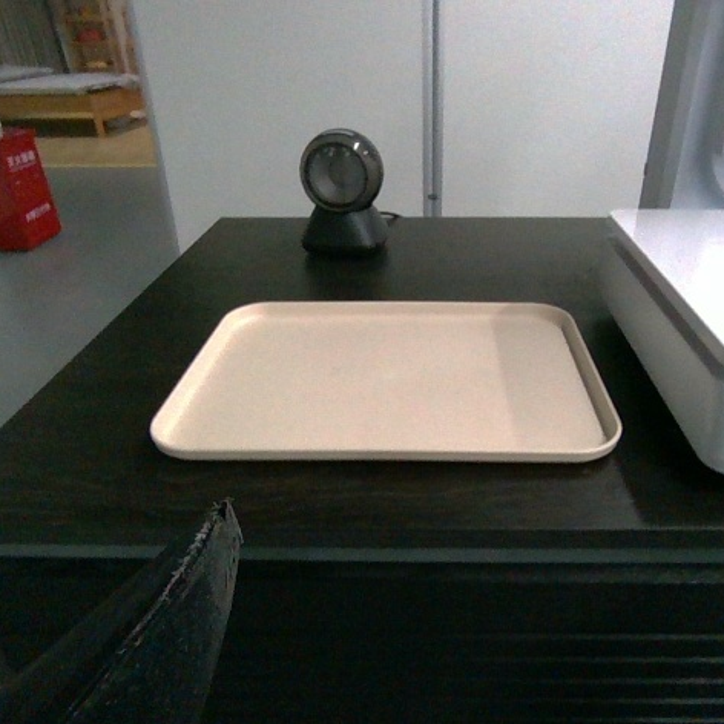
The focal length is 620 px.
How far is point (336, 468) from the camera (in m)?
0.384
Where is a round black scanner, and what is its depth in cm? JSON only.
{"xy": [342, 187], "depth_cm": 68.6}
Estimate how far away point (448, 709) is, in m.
0.400
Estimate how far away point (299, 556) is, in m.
0.352
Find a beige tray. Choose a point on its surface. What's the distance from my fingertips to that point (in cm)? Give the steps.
Where the fingertips would meet: pixel (484, 521), depth: about 10.0 cm
Beige tray: pixel (385, 384), depth: about 46.4 cm
Forward = object depth - fingertip depth = 46.4 - 10.0 = 36.4 cm
Right of the fingertips: about -4.3 cm
Down from the fingertips: about -2.1 cm
Distance = sqrt(forward^2 + right^2 + down^2) = sqrt(36.4^2 + (-4.3)^2 + (-2.1)^2) = 36.7 cm
